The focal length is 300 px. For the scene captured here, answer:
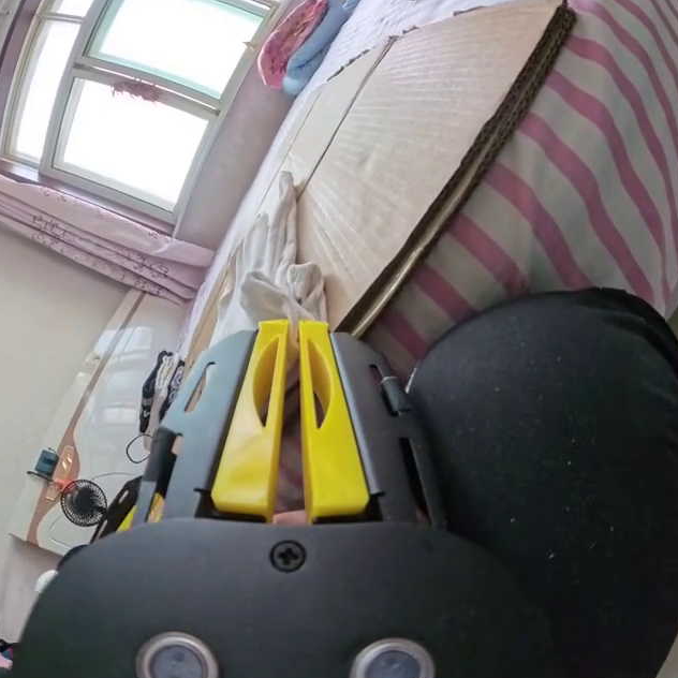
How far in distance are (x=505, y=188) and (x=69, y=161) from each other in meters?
5.471

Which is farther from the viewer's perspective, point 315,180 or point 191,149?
point 191,149

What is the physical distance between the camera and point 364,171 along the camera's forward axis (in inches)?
17.19

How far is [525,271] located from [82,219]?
499.1 centimetres

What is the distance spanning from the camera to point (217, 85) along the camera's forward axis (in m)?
2.884

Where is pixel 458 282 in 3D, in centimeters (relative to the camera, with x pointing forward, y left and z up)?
(32.2, -13.4, 6.0)

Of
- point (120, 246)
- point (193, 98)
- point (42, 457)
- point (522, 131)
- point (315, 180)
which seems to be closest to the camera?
point (522, 131)

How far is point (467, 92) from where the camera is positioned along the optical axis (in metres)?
0.271

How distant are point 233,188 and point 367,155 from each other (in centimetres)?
393.3

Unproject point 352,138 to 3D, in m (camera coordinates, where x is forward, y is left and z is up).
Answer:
(0.517, -0.039, 0.389)

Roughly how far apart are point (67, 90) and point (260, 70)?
2.970 meters

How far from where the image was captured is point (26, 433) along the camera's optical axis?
6.133ft

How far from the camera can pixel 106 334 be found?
3.226 m

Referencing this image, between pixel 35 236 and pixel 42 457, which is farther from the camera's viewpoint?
pixel 35 236

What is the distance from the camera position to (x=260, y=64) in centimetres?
229.3

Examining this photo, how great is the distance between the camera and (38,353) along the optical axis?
95.90 inches

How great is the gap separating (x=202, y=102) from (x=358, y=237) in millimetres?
4285

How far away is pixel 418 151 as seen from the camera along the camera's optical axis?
32.8 centimetres

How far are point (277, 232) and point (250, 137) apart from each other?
3.659m

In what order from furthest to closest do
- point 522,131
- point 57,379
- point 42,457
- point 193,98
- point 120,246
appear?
point 120,246, point 193,98, point 57,379, point 42,457, point 522,131

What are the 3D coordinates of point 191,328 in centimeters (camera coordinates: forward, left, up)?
(290.6, 153.8, 9.9)

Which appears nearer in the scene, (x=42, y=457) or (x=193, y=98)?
(x=42, y=457)

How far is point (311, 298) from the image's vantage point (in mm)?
398
